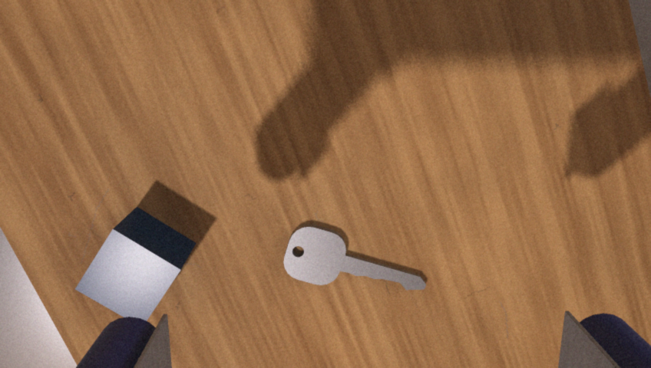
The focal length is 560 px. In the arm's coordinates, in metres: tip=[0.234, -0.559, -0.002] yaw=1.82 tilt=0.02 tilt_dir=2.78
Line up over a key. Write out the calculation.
Key: at (335, 260)
Where the gripper would land: (345, 236)
Error right in the picture: about -0.004 m
Error up in the picture: about -0.007 m
Picture right, in the arm's axes = (cos(yaw), sin(yaw)) = (cos(1.82), sin(1.82)) = (-0.247, 0.969)
Picture up, in the arm's axes = (-sin(yaw), cos(yaw)) = (-0.969, -0.247)
Move = error right * picture right + error up * picture up = -0.004 * (-0.247, 0.969) + (-0.007) * (-0.969, -0.247) = (0.008, -0.002) m
Goal = tip + move = (0.234, -0.559) + (0.008, -0.002) = (0.242, -0.561) m
Distance to move = sqrt(0.008^2 + (-0.002)^2) = 0.008 m
Lined up before moving (within 0.02 m)? 0.008 < 0.02, so yes
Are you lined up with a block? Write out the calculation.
Block: at (136, 265)
Where the gripper would land: (345, 236)
Error right in the picture: about -0.065 m
Error up in the picture: about 0.000 m
Picture right, in the arm's axes = (cos(yaw), sin(yaw)) = (cos(1.82), sin(1.82)) = (-0.247, 0.969)
Picture up, in the arm's axes = (-sin(yaw), cos(yaw)) = (-0.969, -0.247)
Move = error right * picture right + error up * picture up = -0.065 * (-0.247, 0.969) + 0.000 * (-0.969, -0.247) = (0.016, -0.063) m
Goal = tip + move = (0.234, -0.559) + (0.016, -0.063) = (0.250, -0.622) m
Distance to move = sqrt(0.016^2 + (-0.063)^2) = 0.065 m
Lined up (within 0.02 m)? 0.065 >= 0.02, so no
